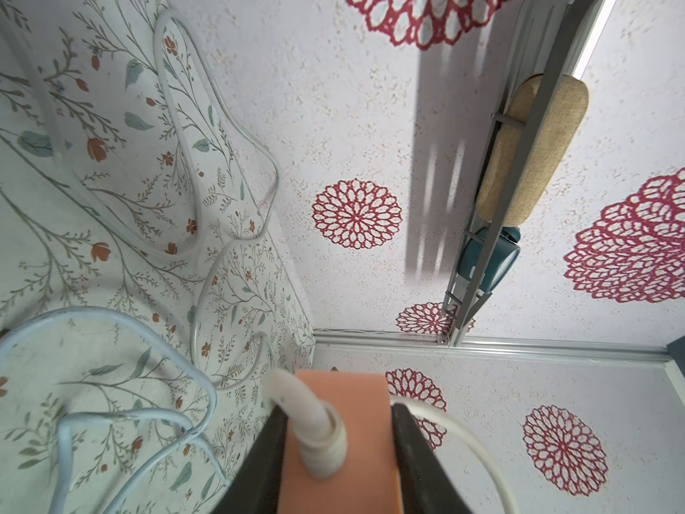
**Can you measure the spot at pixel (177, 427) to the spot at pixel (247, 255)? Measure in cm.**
21.6 centimetres

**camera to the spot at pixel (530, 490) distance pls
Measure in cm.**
64.6 centimetres

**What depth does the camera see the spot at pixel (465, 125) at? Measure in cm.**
38.7 centimetres

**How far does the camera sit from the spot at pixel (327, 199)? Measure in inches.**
20.3 inches

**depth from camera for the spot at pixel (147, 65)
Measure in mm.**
258 millimetres

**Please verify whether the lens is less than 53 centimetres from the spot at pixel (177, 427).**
yep

